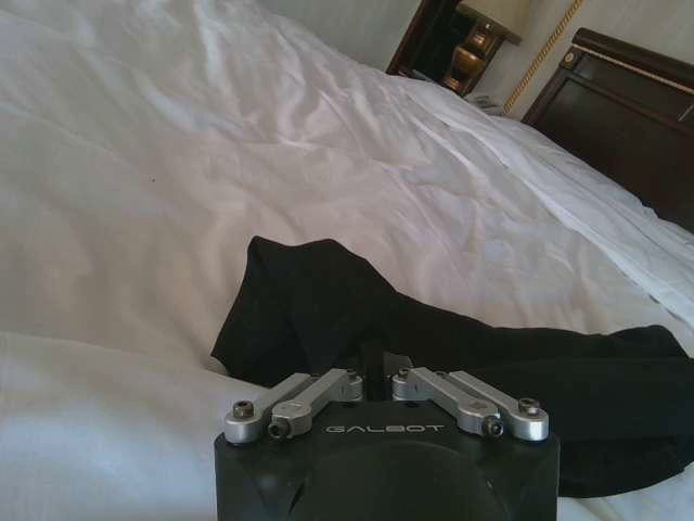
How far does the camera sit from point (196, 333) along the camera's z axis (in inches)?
9.41

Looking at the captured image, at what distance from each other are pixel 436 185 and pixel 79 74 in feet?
1.635

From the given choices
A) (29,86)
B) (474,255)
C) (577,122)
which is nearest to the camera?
(29,86)

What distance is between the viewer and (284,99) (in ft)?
2.229

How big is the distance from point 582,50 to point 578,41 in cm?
5.8

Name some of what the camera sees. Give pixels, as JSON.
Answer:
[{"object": "black fabric", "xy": [455, 348]}]

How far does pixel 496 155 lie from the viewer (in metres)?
1.192

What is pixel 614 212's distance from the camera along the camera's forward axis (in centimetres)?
104.1

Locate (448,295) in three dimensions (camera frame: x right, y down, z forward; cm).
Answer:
(9.4, 2.7, 40.4)

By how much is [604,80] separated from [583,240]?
1658 mm

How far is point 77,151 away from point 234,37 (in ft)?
2.094

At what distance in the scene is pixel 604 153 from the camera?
6.635 ft

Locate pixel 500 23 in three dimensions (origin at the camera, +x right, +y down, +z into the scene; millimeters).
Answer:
(847, -1354, 2361)

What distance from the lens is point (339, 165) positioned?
529mm

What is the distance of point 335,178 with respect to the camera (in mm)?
496

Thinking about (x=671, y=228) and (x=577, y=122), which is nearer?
(x=671, y=228)

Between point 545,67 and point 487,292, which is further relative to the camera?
point 545,67

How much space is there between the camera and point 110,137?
314 millimetres
